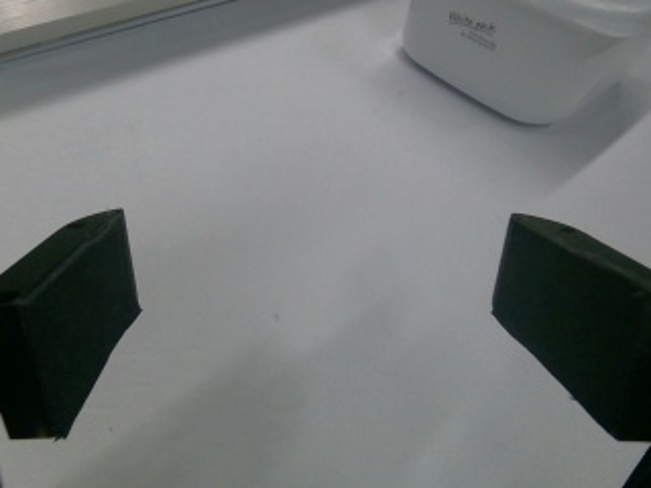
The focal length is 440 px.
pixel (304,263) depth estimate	0.16 meters
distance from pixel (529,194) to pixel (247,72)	0.15 meters
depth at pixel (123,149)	0.19 meters
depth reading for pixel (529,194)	0.21 meters
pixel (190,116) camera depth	0.21 meters
